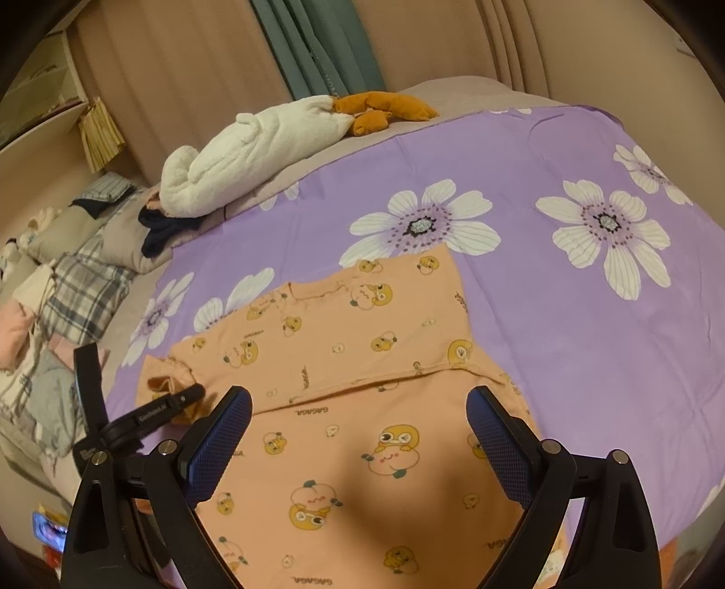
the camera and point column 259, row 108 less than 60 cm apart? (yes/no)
no

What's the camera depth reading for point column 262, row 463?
Somewhere near 22.5 cm.

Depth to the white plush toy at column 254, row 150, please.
Its depth is about 54.0 cm.

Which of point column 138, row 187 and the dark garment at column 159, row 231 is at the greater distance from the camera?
My answer is point column 138, row 187.

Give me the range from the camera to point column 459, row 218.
Close to 37.3 cm.

